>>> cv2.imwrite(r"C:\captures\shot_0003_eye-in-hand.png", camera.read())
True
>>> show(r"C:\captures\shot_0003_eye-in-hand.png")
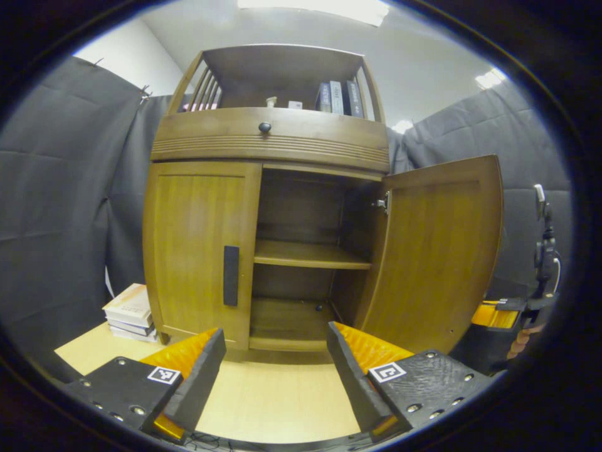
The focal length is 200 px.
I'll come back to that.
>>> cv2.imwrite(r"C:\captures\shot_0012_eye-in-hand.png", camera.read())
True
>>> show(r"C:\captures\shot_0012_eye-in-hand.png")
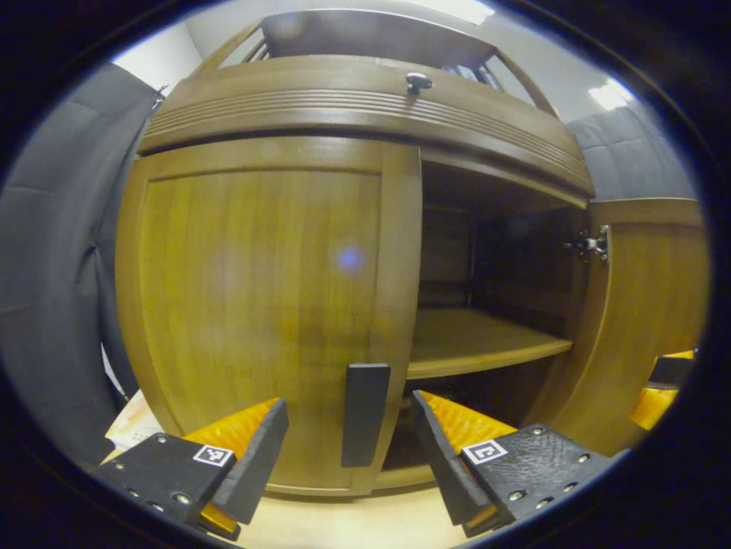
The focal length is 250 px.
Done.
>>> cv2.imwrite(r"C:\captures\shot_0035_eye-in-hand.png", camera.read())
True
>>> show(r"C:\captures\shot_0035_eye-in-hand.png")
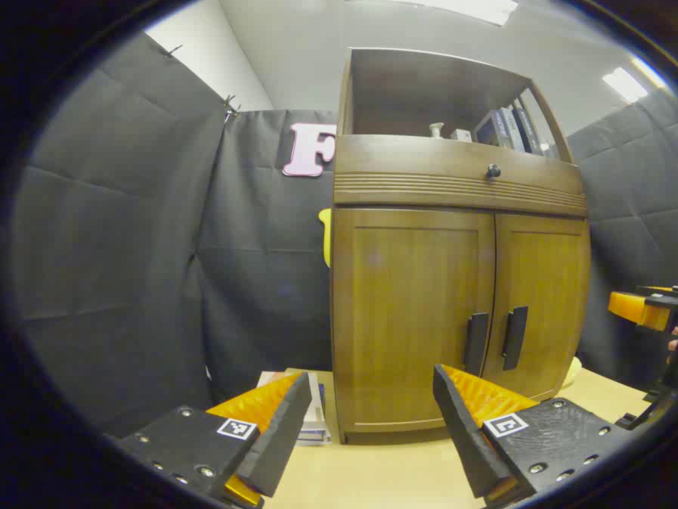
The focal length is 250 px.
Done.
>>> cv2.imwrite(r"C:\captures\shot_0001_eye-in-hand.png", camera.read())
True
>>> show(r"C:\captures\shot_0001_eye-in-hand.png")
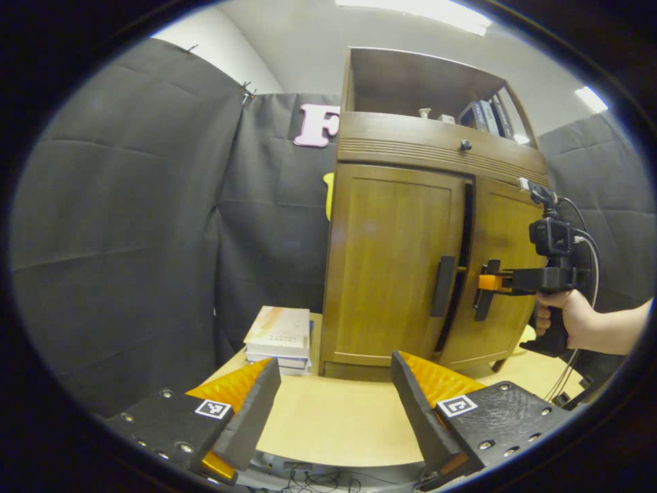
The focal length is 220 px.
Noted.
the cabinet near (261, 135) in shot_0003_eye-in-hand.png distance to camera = 39.8cm
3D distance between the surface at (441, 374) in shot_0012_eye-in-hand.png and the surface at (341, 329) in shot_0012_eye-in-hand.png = 11.5cm
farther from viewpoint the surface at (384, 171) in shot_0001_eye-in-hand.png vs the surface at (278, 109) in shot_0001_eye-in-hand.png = the surface at (278, 109) in shot_0001_eye-in-hand.png
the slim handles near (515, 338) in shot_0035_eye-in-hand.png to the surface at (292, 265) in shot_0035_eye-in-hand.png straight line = 81.3cm
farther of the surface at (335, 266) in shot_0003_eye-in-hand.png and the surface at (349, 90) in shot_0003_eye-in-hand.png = the surface at (349, 90) in shot_0003_eye-in-hand.png
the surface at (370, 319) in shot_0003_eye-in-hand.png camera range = 40.6cm
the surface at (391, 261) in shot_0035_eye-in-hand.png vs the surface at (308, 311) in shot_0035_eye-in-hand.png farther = the surface at (308, 311) in shot_0035_eye-in-hand.png
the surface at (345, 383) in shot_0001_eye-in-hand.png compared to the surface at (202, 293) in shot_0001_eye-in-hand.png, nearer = the surface at (345, 383) in shot_0001_eye-in-hand.png
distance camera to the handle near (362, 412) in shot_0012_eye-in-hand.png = 17.7cm
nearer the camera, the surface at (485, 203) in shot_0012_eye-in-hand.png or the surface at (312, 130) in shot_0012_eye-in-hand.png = the surface at (312, 130) in shot_0012_eye-in-hand.png
